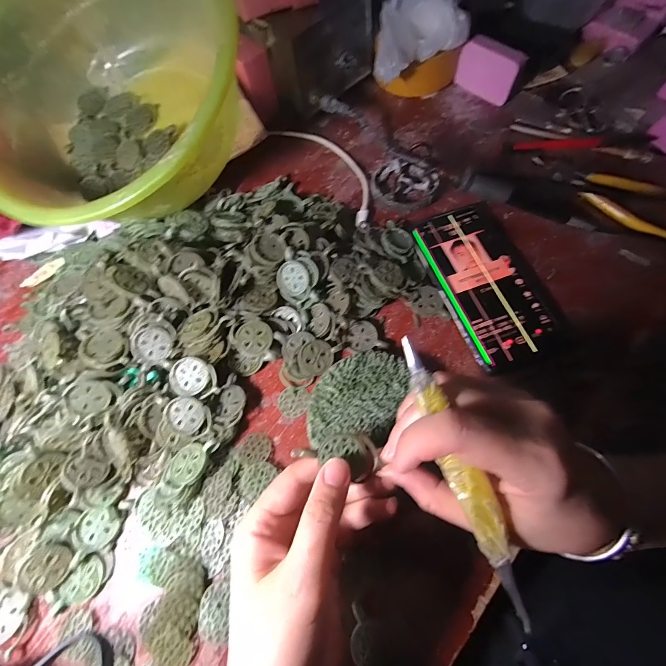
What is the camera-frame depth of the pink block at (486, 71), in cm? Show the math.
Edges: (459, 55), (515, 82)
Physical span across the line of sight ≈ 7.0 cm
Apparent span = sqrt((515 - 459)^2 + (82 - 55)^2) = 62 px
Focal length ≈ 330 px
Depth = focal length * physical span / apparent span = 330 * 7.0 / 62 = 37.3 cm
